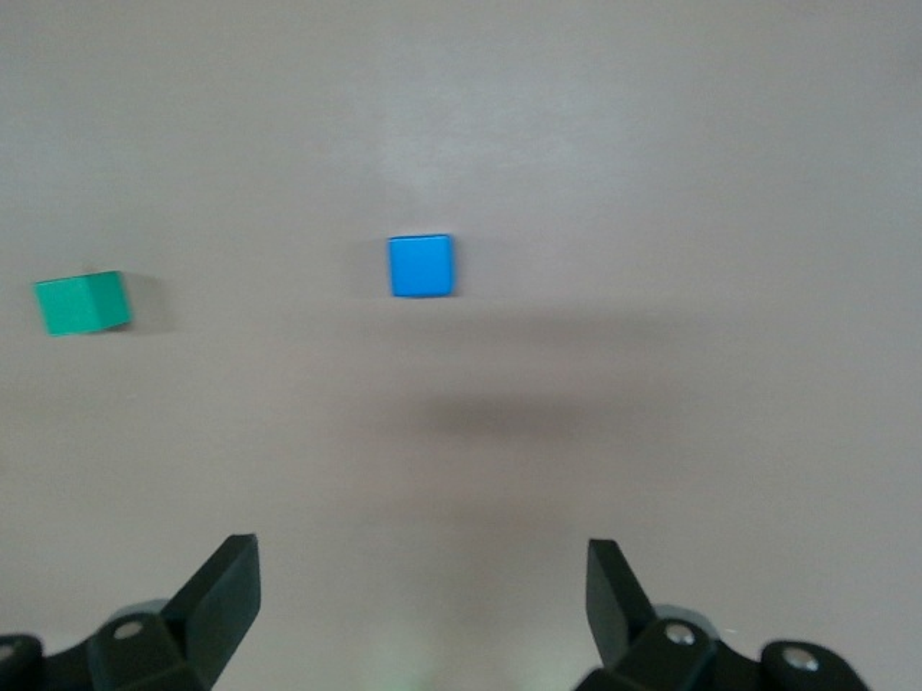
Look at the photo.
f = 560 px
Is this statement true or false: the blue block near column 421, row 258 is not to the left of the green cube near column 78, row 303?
true
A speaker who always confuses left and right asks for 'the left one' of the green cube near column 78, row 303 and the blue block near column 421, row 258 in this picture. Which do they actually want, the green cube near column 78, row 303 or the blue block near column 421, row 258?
the blue block
